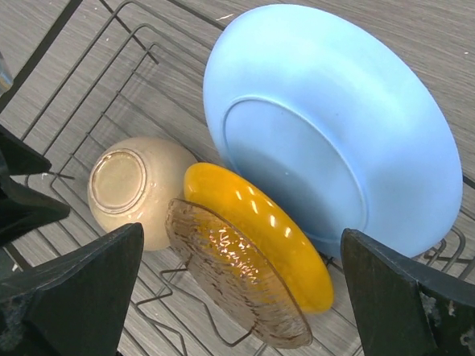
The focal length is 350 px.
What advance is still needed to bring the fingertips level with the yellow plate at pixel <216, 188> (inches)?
2.6 in.
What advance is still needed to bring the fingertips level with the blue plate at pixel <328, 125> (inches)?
2.2 in.
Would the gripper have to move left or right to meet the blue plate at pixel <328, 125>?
Right.
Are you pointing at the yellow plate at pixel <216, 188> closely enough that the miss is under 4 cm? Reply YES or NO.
NO.
